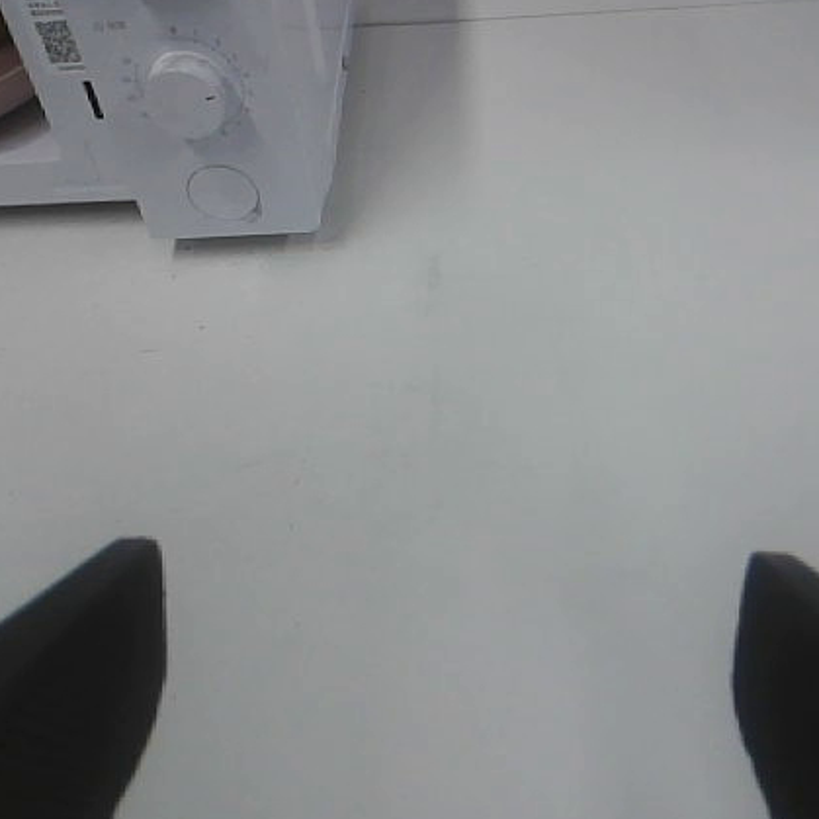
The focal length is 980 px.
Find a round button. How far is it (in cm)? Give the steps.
Pixel: (221, 190)
Endpoints: (188, 193), (258, 193)
Span in pixels = 258 − 188 = 70 px
Real span ≈ 3.5 cm
Distance = focal length × real span ÷ span in pixels = 980 × 3.5 ÷ 70 = 49.0 cm
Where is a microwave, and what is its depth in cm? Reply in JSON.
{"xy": [171, 73], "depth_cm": 43.0}
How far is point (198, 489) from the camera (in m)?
0.431
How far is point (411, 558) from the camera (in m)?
0.401
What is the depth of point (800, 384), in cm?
44.6
